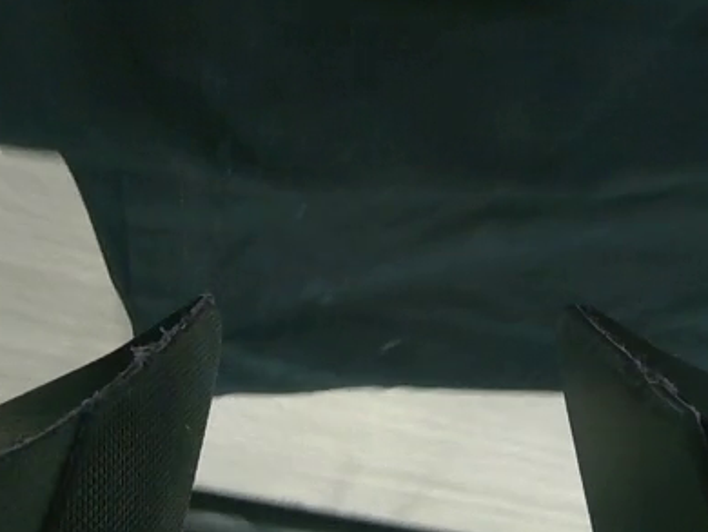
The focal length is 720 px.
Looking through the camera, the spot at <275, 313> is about 0.242 metres away.
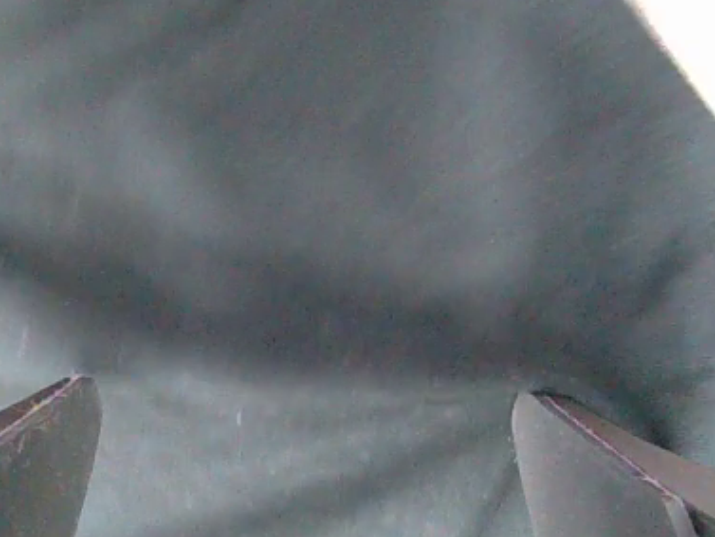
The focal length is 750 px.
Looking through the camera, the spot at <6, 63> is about 0.140 metres away.
